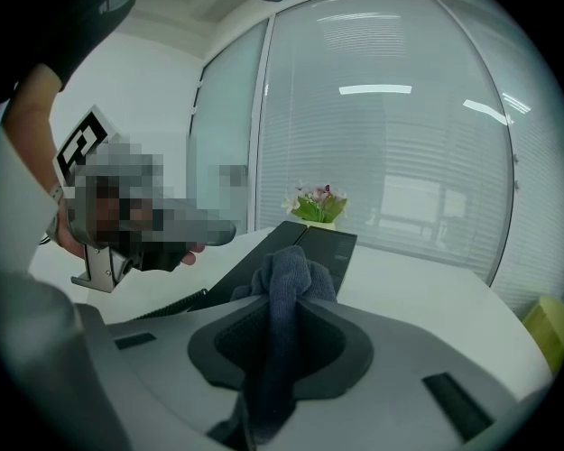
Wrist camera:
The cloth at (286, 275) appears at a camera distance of 98 millimetres.
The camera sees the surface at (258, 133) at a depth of 591 millimetres.
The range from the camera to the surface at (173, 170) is 1032 millimetres.
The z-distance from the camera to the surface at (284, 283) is 94 millimetres.
